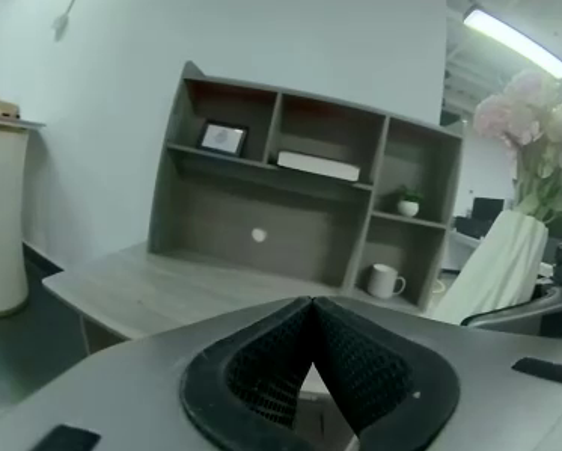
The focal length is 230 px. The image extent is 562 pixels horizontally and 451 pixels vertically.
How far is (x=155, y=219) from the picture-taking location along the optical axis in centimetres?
67.7

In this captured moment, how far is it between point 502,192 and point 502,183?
15.8 cm

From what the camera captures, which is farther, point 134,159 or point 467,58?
point 467,58

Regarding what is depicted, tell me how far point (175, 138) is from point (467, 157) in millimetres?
4011

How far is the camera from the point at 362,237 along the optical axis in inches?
24.08

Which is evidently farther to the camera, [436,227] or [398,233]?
[398,233]

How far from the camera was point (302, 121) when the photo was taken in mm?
689

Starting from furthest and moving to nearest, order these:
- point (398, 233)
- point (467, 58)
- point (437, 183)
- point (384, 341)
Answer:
point (467, 58) → point (398, 233) → point (437, 183) → point (384, 341)

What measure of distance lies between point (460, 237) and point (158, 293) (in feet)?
12.59

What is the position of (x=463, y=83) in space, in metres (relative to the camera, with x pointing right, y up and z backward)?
(2.443, 1.831, -2.109)

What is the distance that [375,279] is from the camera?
70.1cm

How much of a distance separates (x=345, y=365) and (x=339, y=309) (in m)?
0.03

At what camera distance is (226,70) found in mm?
686

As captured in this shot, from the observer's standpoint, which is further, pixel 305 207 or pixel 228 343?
pixel 305 207

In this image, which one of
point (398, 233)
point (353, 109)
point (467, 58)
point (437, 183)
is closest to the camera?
point (353, 109)

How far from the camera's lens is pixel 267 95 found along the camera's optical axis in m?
0.61

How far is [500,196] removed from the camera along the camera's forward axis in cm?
286.0

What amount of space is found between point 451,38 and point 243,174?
101.47 inches

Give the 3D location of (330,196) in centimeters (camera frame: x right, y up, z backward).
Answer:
(16.0, 9.1, -71.8)

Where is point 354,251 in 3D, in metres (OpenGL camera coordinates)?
(0.215, -0.079, -0.653)

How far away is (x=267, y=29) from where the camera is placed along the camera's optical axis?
639mm

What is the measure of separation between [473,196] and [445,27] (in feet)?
11.24

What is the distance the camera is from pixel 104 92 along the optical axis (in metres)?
0.74
